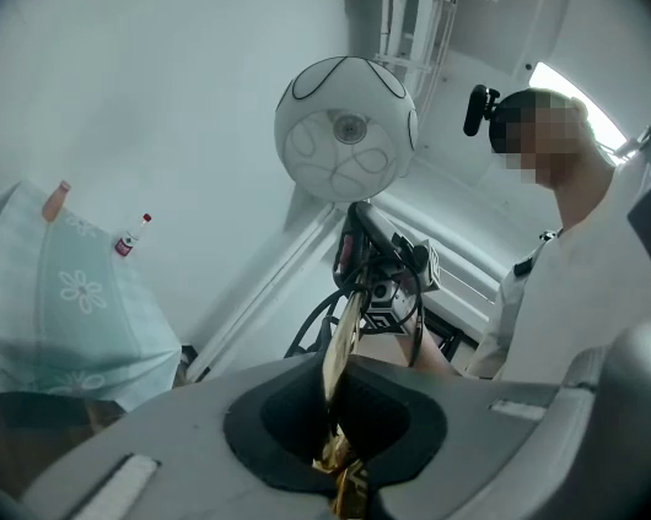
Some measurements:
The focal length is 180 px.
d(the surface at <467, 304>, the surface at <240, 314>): 214.7 centimeters
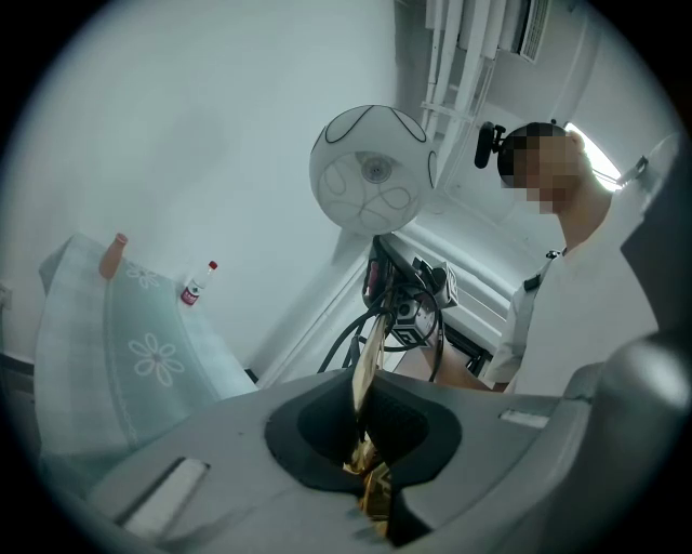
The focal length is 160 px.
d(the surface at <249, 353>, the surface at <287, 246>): 108.6 centimeters
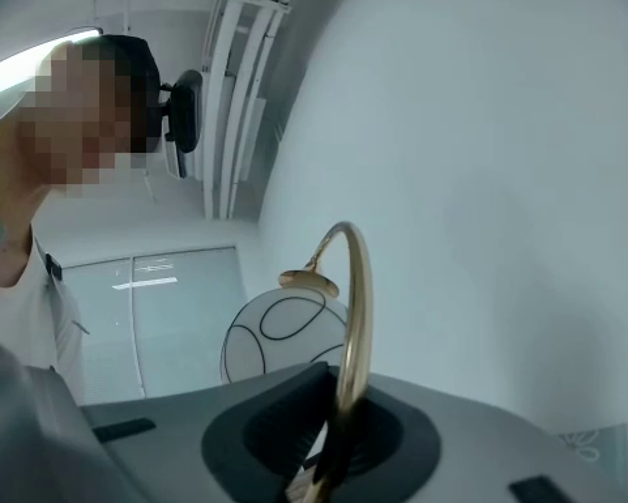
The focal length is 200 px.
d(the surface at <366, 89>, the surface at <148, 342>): 244.6 centimeters
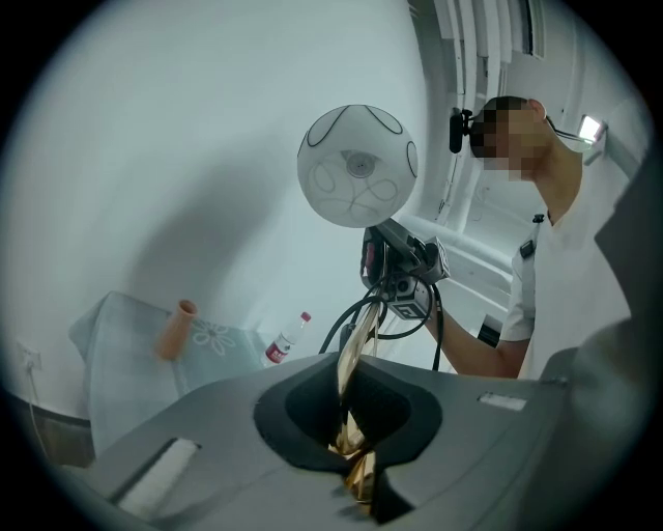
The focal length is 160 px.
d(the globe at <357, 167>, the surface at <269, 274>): 49.3 centimeters
